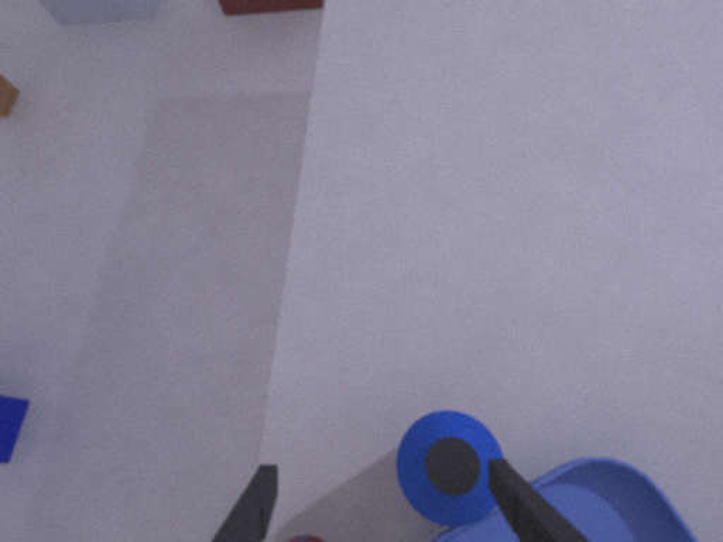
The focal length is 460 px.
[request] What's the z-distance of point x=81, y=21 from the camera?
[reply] Roughly 6.9 ft
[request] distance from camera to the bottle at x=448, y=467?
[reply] Roughly 0.8 ft
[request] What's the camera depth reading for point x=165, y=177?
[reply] Roughly 5.6 ft
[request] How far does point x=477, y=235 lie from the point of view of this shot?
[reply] Roughly 1.5 ft
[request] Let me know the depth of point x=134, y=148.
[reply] Roughly 5.8 ft
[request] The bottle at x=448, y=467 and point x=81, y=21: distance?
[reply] Roughly 8.5 ft
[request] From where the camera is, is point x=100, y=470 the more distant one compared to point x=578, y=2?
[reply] Yes
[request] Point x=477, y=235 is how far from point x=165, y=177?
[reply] Roughly 5.0 ft
